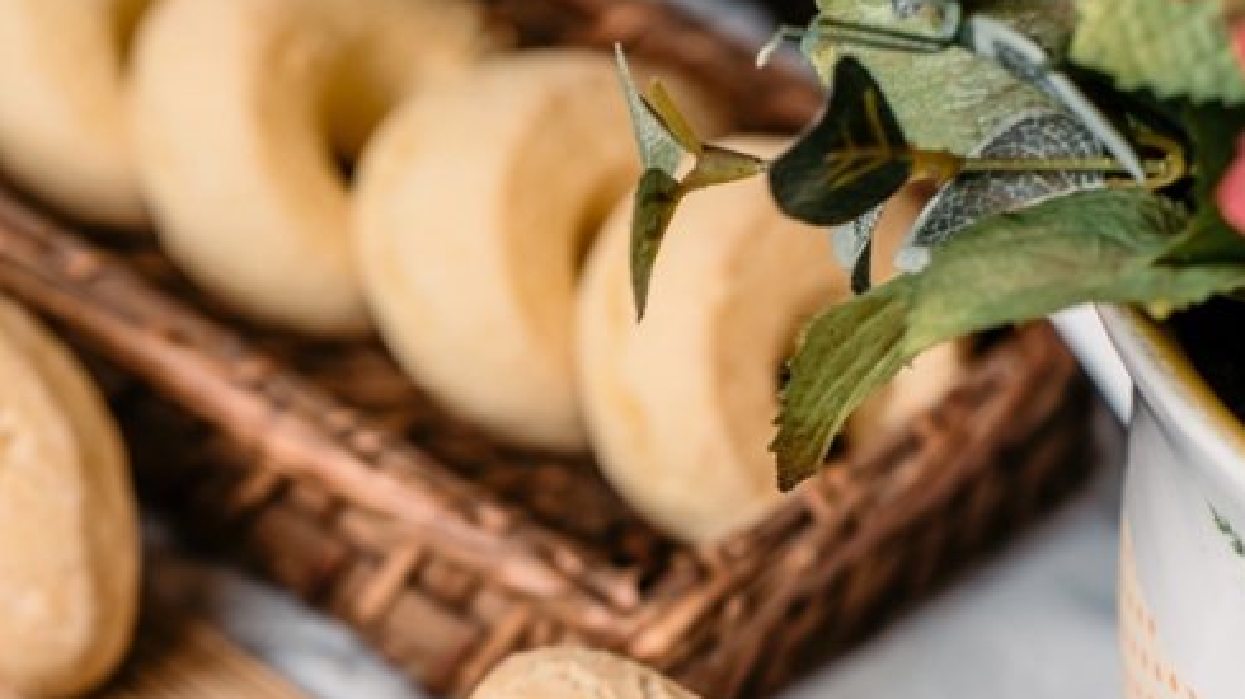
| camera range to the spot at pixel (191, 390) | 24.2 inches |
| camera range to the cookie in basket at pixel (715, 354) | 23.4 inches |
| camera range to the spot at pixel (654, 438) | 23.8 inches |
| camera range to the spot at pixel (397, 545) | 23.6 inches |
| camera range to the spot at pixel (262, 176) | 25.0 inches |
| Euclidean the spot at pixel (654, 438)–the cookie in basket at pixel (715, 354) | 0.7 inches |
